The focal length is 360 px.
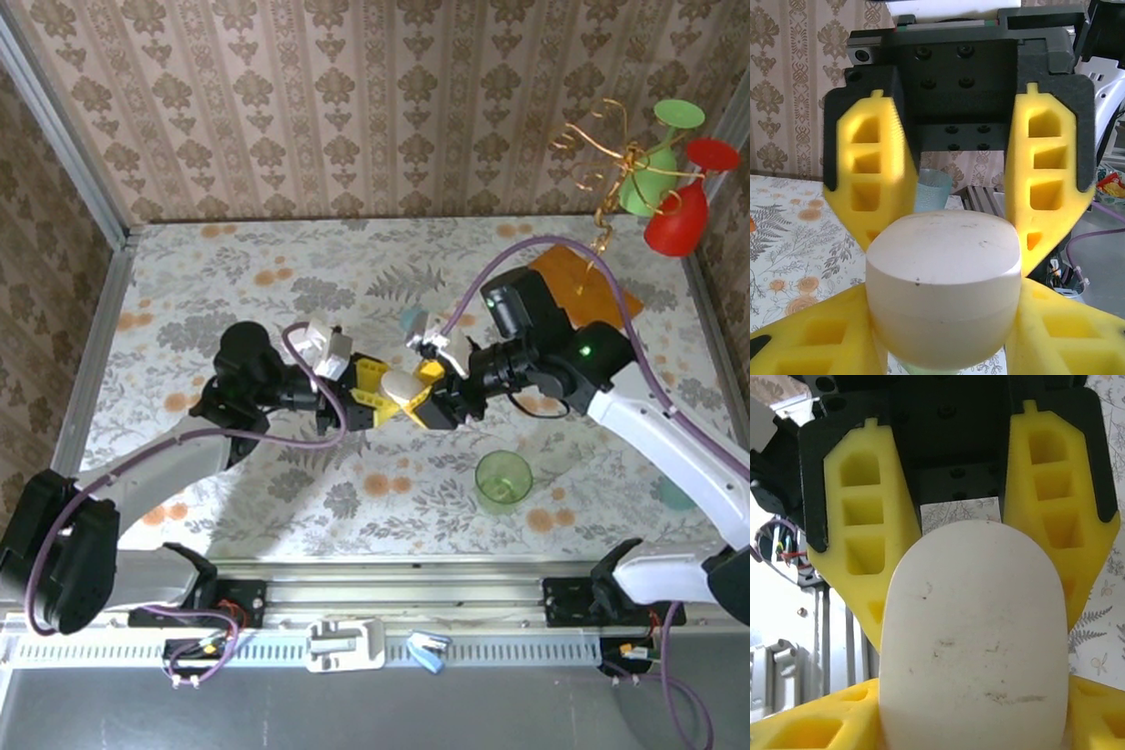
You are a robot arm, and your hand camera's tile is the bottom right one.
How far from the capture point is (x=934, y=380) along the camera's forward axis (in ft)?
0.346

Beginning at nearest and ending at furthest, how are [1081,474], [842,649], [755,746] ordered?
[755,746]
[1081,474]
[842,649]

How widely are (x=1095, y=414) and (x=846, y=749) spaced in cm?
10.0

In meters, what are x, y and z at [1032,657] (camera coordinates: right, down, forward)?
(0.019, 0.019, 0.071)

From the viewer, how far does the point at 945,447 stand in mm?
129

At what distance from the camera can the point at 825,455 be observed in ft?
0.325

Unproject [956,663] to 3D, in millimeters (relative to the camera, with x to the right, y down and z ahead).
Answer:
(4, 20, 73)

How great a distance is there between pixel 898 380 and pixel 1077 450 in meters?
0.055

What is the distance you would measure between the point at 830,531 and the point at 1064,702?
7.0 cm

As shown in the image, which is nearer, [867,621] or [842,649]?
[867,621]

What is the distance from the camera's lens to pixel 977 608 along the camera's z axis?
75 mm

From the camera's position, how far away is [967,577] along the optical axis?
0.252 ft

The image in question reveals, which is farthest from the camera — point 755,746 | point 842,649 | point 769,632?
point 769,632

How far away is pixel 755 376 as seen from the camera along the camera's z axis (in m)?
0.642

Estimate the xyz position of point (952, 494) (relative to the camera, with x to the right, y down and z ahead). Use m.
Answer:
(0.006, -0.028, 0.149)

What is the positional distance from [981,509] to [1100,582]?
6.60 inches

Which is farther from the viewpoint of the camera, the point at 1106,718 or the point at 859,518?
the point at 859,518

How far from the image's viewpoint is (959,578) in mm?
77

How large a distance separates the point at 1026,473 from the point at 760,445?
13.35 inches

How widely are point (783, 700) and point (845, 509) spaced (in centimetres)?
34.9

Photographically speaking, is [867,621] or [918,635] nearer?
[918,635]

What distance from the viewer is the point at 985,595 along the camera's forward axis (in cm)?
7.5

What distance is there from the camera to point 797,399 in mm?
674
